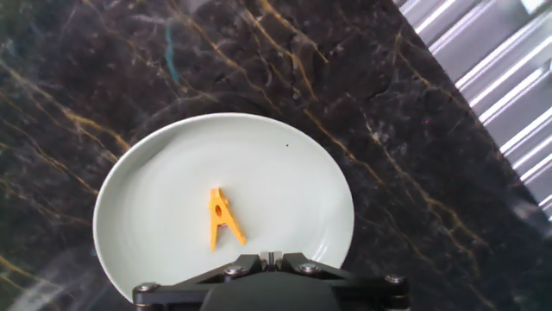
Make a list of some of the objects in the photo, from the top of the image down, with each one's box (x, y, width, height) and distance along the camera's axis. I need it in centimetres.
white plate: [93, 113, 261, 188], 32.4 cm
orange clothespin: [209, 188, 37, 63], 31.4 cm

